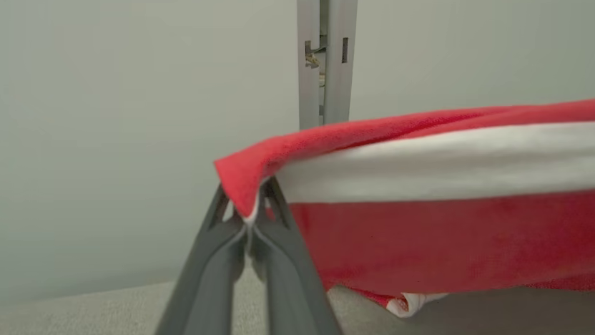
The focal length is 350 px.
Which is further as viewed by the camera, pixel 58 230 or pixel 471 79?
pixel 471 79

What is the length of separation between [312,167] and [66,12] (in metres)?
0.410

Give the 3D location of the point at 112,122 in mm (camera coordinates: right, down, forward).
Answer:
(-246, -60, 430)

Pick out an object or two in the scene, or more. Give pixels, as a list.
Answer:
- shirt (458, 234)

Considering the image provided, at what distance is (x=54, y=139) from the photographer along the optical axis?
1.367 feet

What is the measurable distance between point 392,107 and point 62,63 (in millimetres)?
456

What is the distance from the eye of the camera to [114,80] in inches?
16.03

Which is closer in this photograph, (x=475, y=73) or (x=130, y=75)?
(x=130, y=75)

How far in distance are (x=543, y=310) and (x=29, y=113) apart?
560mm

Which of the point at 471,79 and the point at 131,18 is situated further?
the point at 471,79

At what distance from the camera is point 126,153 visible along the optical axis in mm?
455

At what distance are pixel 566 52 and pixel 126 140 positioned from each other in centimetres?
66.0

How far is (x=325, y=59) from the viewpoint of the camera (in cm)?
48.0

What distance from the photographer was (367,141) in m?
0.109

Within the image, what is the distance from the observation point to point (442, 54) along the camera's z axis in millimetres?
520

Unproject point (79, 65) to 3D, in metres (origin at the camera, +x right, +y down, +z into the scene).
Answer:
(-0.267, -0.127, 0.387)

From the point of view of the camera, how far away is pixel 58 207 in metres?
0.462

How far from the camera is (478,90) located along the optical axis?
0.564 m
